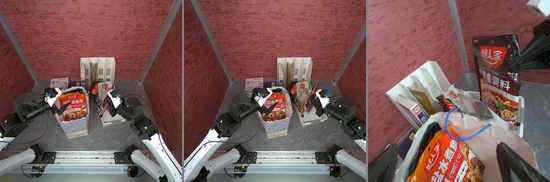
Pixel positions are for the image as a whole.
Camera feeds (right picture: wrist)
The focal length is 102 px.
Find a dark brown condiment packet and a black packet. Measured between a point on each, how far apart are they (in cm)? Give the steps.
Dark brown condiment packet: at (498, 75), depth ~ 26.3 cm
Black packet: at (427, 138), depth ~ 29.6 cm
Offset across the image ~ 25.1 cm
Depth offset = 29.6 - 26.3 = 3.3 cm
Total distance = sqrt(offset across the image**2 + depth offset**2) = sqrt(25.1**2 + 3.3**2) = 25.3 cm
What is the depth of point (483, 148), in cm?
32.6
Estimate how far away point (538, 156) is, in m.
0.379
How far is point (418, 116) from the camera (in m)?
0.440
